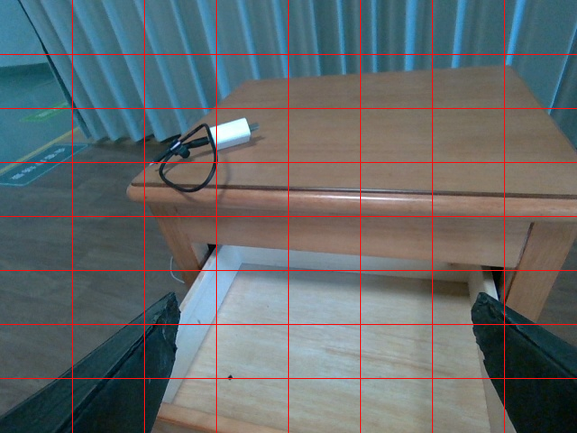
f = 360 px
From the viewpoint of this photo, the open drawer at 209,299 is 48 cm away.
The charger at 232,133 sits 44 cm from the camera.
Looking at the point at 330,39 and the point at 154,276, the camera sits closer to the point at 154,276.
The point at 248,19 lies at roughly 124 cm from the camera.
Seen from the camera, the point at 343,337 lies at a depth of 45 cm.
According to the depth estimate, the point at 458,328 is 43 cm from the camera.
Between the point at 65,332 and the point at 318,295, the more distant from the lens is the point at 65,332.
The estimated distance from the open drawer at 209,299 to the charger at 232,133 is 22 cm.
